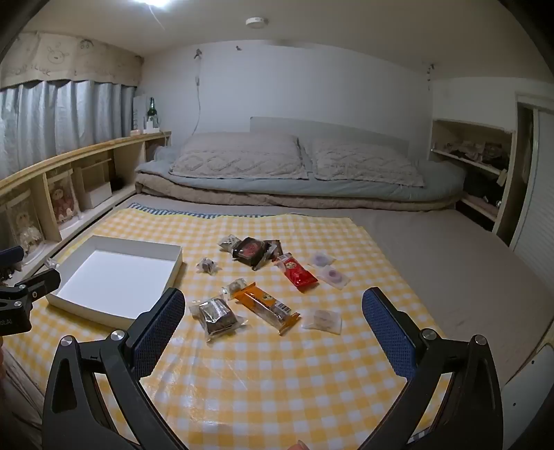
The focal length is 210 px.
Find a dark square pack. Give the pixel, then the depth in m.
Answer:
[251,251], 0.554 m

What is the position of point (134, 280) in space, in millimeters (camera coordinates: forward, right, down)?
(430, -332, 128)

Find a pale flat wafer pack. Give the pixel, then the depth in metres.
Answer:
[322,320], 0.383 metres

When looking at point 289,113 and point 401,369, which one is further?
point 289,113

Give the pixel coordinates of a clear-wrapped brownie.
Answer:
(218,315)

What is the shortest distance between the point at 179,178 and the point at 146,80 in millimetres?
921

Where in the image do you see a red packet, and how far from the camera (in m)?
(300,275), 0.477 m

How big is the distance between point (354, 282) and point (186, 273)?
416 millimetres

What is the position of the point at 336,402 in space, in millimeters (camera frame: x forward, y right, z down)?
(225, 94, 256)

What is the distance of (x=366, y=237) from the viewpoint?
2.276 feet

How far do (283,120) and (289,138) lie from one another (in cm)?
16.0

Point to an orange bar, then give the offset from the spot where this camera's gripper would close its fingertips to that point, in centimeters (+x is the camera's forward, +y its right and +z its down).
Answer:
[267,305], offset (25.8, -1.1, 11.1)

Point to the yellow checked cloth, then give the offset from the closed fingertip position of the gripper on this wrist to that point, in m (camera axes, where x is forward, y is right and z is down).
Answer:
(277, 381), offset (0.135, 0.007, 0.198)

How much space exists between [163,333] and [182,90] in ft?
4.96

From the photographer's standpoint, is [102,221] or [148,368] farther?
[102,221]

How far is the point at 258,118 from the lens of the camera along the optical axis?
1.23 metres

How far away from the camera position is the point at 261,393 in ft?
0.80

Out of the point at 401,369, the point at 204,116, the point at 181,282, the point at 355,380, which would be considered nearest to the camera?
the point at 401,369

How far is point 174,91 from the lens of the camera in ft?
3.66

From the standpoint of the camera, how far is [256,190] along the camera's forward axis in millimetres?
963

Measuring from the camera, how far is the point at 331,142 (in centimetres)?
116.0

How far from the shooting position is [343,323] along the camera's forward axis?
0.38 meters

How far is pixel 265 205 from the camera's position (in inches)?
38.30
